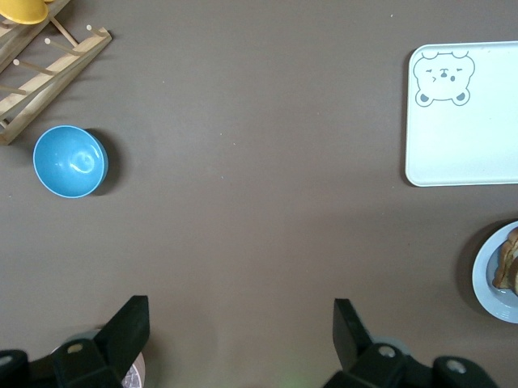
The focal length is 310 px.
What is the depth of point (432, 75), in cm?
59.6
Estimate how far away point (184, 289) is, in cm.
67.1
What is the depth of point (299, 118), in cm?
61.3
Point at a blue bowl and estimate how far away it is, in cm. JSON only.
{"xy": [70, 161], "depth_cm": 61.5}
